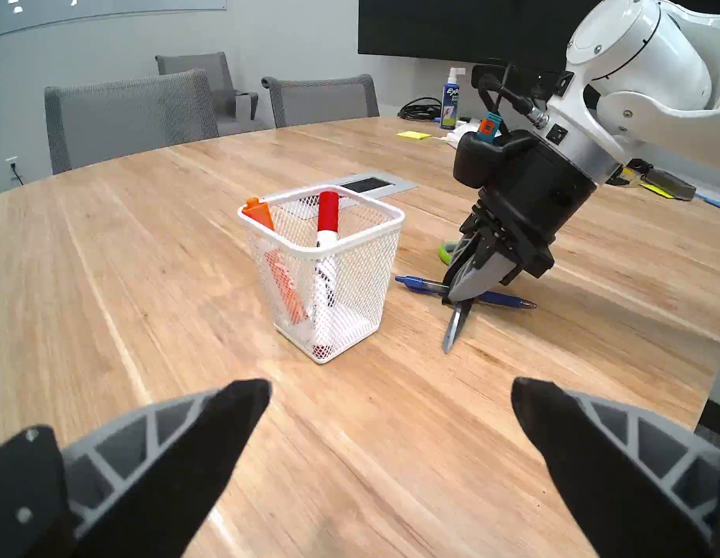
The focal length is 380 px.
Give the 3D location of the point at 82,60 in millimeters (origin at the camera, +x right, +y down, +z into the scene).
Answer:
(-1597, -1237, 1920)

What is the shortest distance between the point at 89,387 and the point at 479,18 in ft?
4.316

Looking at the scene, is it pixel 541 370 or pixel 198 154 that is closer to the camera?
pixel 541 370

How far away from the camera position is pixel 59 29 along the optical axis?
175.3 centimetres

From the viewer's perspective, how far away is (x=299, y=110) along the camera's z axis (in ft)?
3.938

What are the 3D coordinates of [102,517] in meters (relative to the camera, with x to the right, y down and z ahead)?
(-0.042, 0.038, 0.053)

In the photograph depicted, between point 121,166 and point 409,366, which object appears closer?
point 409,366

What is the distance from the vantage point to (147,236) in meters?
0.498

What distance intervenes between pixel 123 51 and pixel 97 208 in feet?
7.053

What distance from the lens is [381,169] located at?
0.773m

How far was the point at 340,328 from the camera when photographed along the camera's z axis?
11.45 inches

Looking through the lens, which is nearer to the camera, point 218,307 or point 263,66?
point 218,307

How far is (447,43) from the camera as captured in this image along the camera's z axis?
46.43 inches

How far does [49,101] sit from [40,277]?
791mm

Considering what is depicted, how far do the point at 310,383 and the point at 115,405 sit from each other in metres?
0.144

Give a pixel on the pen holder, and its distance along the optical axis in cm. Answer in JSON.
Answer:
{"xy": [330, 277], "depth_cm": 25.0}

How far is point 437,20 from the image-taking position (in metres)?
1.172

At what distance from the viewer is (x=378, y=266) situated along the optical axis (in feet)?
0.930
